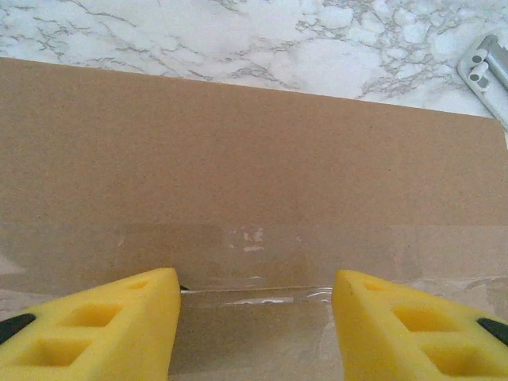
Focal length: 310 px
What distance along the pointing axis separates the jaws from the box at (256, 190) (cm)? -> 1.8
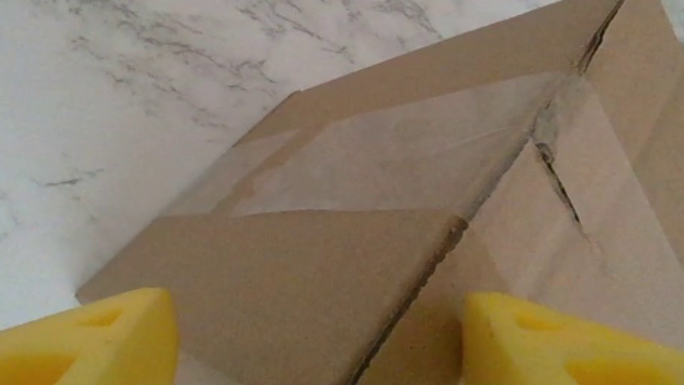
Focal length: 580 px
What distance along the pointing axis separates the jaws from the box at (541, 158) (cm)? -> 2.0
